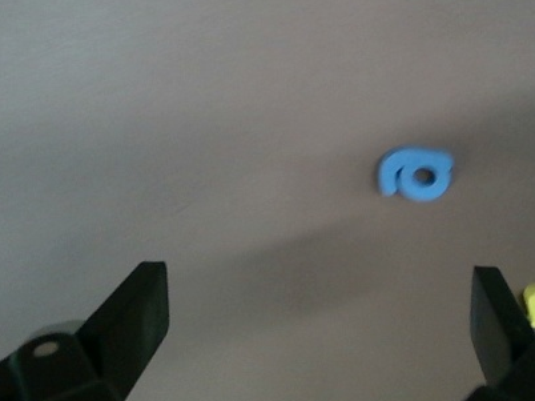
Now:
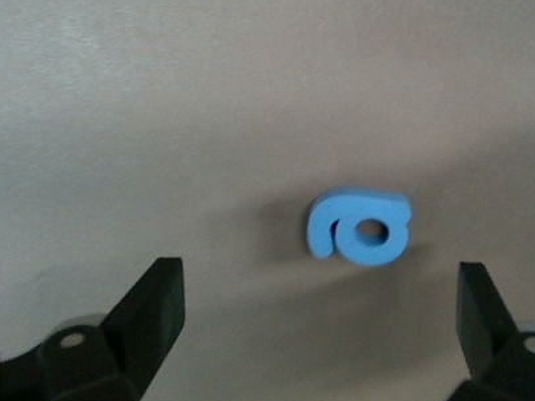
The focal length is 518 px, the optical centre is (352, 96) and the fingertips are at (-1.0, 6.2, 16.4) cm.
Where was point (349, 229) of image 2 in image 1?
[408, 175]
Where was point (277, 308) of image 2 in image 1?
[351, 234]
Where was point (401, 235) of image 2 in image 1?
[445, 178]
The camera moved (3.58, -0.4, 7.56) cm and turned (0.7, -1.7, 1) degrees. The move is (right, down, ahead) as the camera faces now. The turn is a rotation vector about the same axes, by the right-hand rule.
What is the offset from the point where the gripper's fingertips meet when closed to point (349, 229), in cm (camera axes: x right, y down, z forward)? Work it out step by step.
Match in image 1: (408, 175)
Lens distortion: small
With the camera's turn undone = (408, 175) rotated by (-0.7, 1.7, -1) degrees = (425, 181)
Parallax in x = 425 - 349 = 76 px
Pixels from centre = 425 - 352 = 73 px
Depth = (focal length * move right - pixels from centre * move ahead) / parallax = (518 * 3.58 - 73 * 7.56) / 76 = (1854.44 - 551.88) / 76 = 1302.56 / 76 = 17.1 cm
Right of the camera = (x - centre x) * depth / focal length = (349 - 352) * 17.1 / 518 = -0.1 cm
Down from the camera = (y - centre y) * depth / focal length = (229 - 96) * 17.1 / 518 = 4.4 cm
From the fingertips = (right, down, depth) - fingertips = (-0.1, 4.4, 17.1) - (-1.0, 6.2, 16.4) = (0.9, -1.8, 0.7) cm
Between the fingers? maybe
